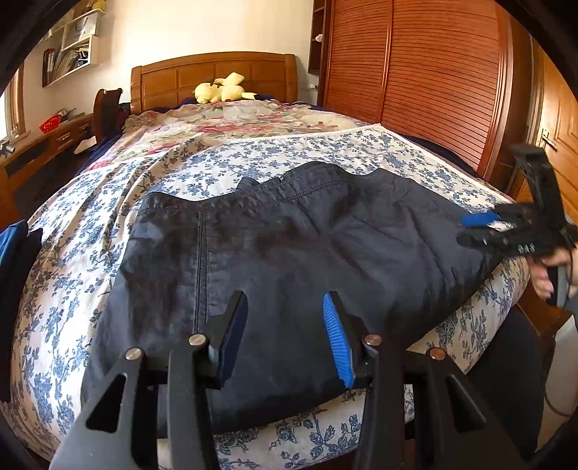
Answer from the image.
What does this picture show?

A dark piece of fabric is spread over a patterned bed in a bedroom, with black grippers at the bottom and right of the view.

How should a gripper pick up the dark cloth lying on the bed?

Pinch it gently by an edge and lift.

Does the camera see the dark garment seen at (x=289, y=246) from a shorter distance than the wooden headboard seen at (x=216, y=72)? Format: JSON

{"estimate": true}

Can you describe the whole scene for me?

This is a bedroom with a bed covered in a floral-patterned spread, and a large dark piece of clothing or cloth is laid out across it. A yellow plush toy rests near the wooden headboard, with a slatted wooden closet to the right and a desk to the left. Black gripper fingers reach in from the bottom, and a hand holds another black device at the right.

